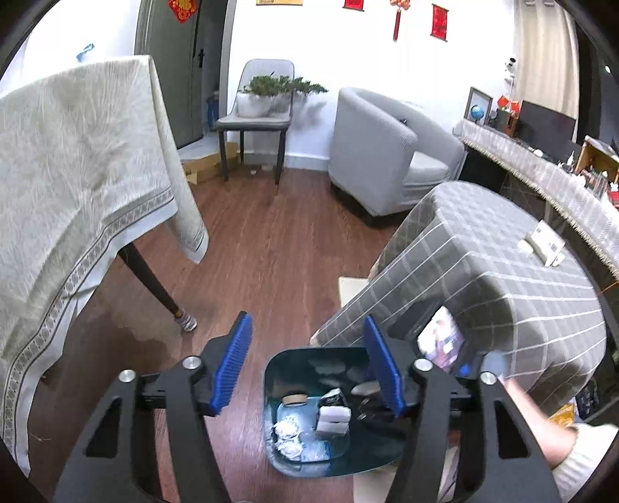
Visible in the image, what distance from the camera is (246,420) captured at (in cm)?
49.5

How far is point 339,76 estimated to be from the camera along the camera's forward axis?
1.261m

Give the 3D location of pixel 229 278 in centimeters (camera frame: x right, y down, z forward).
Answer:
(-29.2, 8.2, 85.5)

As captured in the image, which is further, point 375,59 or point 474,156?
point 474,156

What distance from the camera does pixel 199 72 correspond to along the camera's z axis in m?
1.753

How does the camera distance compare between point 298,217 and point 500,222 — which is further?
point 298,217

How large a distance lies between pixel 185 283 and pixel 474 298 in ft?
2.867

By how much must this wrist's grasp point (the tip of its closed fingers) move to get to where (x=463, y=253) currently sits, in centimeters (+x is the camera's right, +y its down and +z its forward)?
(18.9, -3.9, 11.2)

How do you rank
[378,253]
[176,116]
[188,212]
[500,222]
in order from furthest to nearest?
1. [176,116]
2. [378,253]
3. [188,212]
4. [500,222]

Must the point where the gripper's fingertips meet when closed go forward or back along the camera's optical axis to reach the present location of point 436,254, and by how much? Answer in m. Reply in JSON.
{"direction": "forward", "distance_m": 0.151}

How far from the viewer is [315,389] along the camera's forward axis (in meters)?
0.543

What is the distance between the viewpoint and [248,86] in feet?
3.378

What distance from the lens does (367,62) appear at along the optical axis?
1171 millimetres

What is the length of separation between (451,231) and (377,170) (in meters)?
0.841

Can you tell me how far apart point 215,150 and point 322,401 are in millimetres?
2193

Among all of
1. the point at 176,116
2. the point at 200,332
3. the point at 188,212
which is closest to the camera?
the point at 188,212

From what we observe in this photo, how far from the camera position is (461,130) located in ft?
4.387

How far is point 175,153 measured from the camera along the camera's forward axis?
34.9 centimetres

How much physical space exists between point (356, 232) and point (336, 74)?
111.3cm

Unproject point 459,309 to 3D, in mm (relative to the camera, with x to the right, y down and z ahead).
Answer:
(195, 69, 256)

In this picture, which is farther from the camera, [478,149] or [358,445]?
[478,149]

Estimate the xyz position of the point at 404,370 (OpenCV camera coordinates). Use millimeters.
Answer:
(37, 44, 78)

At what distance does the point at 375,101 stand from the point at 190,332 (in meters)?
1.568

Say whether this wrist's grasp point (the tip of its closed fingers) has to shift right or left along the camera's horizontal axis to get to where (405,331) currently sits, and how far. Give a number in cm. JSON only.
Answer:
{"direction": "right", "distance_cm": 7.2}

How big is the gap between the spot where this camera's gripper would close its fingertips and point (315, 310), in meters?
0.681

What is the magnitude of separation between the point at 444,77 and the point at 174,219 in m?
1.918

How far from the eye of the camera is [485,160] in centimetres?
129.6
